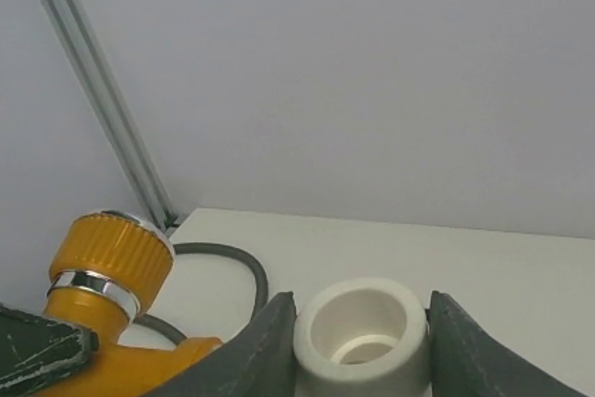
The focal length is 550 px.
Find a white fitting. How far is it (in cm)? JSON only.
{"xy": [360, 339], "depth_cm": 14.7}
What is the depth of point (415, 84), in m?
0.581
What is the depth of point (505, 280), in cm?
60.8
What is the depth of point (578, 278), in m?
0.593
